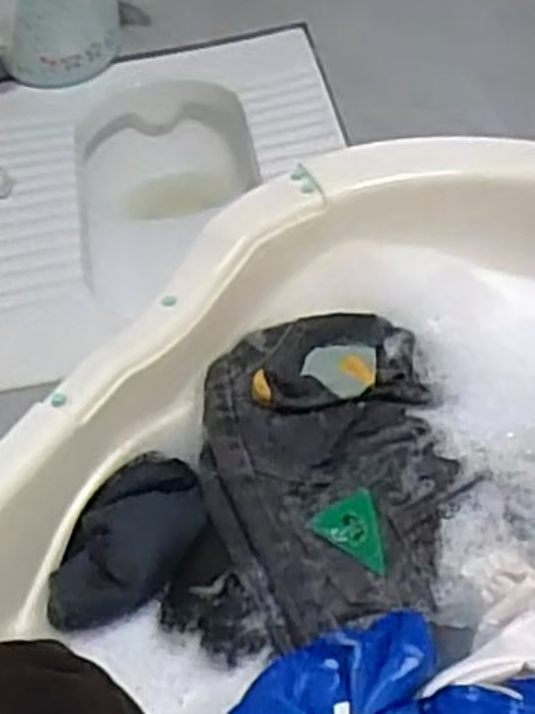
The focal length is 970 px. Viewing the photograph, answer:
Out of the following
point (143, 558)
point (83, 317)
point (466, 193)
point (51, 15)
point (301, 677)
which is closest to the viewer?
point (301, 677)

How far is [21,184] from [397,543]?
2.498 feet

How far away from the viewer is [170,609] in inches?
24.86

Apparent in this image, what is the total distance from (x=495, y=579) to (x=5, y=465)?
0.329 metres

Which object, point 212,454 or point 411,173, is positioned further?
point 411,173

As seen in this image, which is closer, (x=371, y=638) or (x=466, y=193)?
(x=371, y=638)

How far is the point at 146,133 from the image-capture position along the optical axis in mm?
1377

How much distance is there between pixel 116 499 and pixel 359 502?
6.54 inches

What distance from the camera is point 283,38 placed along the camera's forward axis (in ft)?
4.409

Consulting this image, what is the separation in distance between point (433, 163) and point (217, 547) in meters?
0.350

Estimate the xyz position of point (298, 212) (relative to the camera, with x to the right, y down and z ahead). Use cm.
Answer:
(2.4, -11.2, 76.6)

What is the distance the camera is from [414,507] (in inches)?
25.85

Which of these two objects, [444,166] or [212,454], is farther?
[444,166]

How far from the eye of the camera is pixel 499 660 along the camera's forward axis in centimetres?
56.7

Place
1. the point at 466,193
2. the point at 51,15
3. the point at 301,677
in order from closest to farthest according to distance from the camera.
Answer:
the point at 301,677 < the point at 466,193 < the point at 51,15

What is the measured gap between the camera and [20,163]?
1228mm

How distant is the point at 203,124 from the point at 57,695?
0.981 m

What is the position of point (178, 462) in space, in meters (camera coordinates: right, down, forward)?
(-0.064, 0.075, 0.685)

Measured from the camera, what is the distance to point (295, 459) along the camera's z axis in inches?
26.53

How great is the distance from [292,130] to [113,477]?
0.676 meters

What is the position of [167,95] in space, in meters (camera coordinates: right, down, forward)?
(-0.136, -0.354, 1.344)

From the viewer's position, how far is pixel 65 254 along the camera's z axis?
1103 millimetres

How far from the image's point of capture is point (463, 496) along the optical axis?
67.4cm
